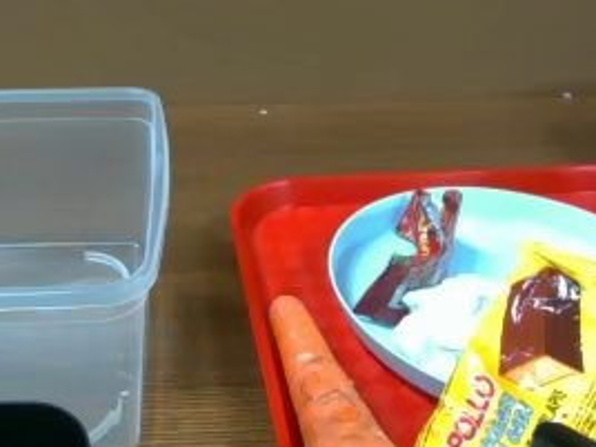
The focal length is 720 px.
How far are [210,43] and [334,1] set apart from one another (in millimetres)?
106

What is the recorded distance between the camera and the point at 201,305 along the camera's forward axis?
1.282 feet

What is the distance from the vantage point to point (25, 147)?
0.388 meters

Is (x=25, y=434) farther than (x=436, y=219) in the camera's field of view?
No

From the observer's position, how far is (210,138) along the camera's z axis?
563mm

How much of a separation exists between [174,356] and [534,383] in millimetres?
163

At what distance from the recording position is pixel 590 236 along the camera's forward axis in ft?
1.455

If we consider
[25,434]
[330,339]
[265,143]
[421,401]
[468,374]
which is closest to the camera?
[25,434]

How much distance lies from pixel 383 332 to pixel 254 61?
31.3cm

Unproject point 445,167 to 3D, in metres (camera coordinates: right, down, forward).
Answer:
(0.103, -0.041, 0.543)

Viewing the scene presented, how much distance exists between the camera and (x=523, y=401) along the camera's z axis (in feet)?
0.948

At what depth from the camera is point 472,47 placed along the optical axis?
2.079ft

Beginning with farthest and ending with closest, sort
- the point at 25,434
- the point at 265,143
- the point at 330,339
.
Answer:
the point at 265,143 > the point at 330,339 > the point at 25,434

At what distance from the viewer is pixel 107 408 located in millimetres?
288

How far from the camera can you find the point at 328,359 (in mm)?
325

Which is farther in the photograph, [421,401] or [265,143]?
[265,143]

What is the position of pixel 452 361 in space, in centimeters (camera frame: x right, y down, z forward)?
(6.6, 6.1, 33.6)

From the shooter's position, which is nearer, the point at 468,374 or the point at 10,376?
the point at 10,376

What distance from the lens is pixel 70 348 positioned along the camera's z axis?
26.3cm

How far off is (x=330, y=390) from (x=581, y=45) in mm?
465

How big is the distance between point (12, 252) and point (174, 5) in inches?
10.20

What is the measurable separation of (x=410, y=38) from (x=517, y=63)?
0.097m

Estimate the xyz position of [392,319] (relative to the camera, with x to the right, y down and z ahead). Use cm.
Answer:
(4.5, 4.7, 37.1)
